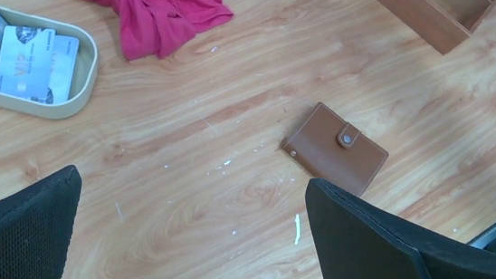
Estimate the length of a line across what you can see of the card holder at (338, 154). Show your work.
Real size ≈ 10.2 cm
Edge pixels: (302, 125), (371, 181)
Size in pixels = √((371 − 302)² + (181 − 125)²) = 89 px
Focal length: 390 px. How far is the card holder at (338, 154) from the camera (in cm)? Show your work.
Distance from the camera = focal length × real size / size in pixels = 390 × 10.2 / 89 = 44.7 cm
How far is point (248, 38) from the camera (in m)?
0.523
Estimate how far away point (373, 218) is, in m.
0.098
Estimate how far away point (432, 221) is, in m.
0.468
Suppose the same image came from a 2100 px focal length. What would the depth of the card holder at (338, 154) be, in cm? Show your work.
Distance from the camera = focal length × real size / size in pixels = 2100 × 10.2 / 89 = 240.7 cm
